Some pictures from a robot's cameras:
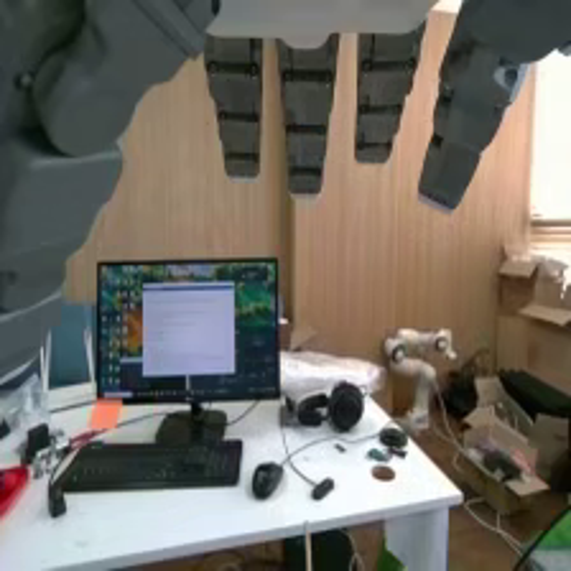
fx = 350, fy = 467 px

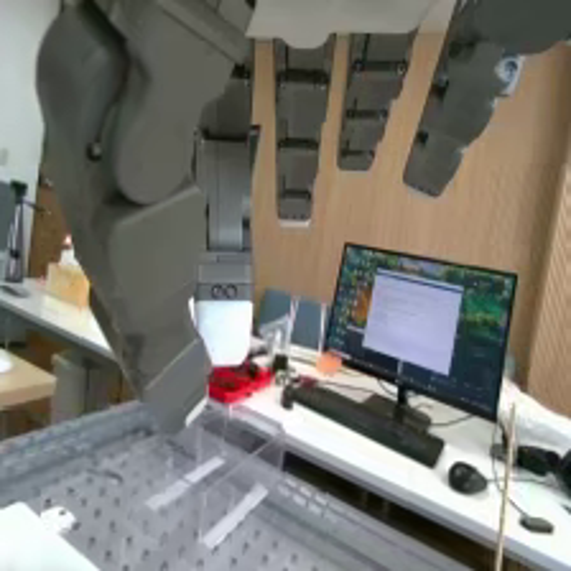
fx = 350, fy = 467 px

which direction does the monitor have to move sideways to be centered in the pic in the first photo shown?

right

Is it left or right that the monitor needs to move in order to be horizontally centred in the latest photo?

left

